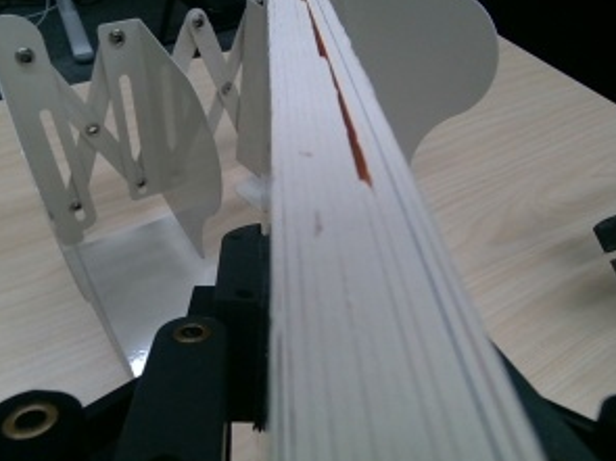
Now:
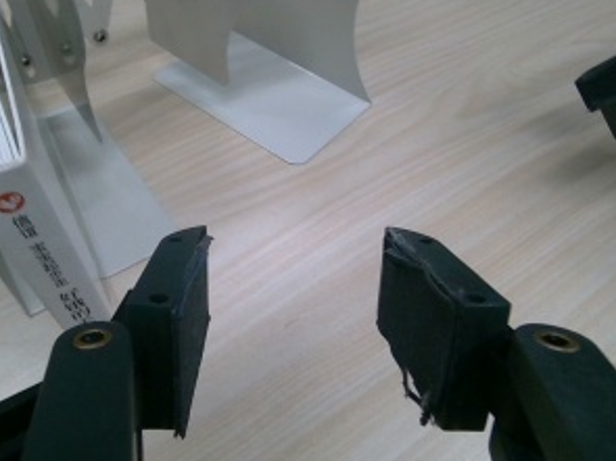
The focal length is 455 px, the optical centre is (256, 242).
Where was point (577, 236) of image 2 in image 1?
[591, 364]
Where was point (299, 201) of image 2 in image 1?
hidden
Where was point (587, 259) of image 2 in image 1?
[599, 386]
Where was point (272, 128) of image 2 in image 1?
hidden
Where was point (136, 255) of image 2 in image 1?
hidden
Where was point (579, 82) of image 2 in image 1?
[596, 229]
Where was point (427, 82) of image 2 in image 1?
[465, 207]
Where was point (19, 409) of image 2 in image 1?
on the gripper
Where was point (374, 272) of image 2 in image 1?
hidden
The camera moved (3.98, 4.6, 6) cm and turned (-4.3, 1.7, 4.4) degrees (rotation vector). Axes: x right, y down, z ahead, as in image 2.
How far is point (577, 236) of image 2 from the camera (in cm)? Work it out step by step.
In image 1: (591, 364)
Lens distortion: small
Without the rotation = (591, 364) rotated by (4.3, -1.7, -4.4) degrees = (573, 302)
Parallax in y = 302 - 236 = 66 px
Pixels from centre = 302 - 242 = 60 px
Depth = (focal length · move down - pixels from centre · move ahead) / parallax = (455 · 4.6 - 60 · 6) / 66 = (2093 - 360) / 66 = 1733 / 66 = 26.3 cm
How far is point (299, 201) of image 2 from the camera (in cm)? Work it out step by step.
In image 1: hidden, so can't triangulate
Depth ≈ 26.4 cm
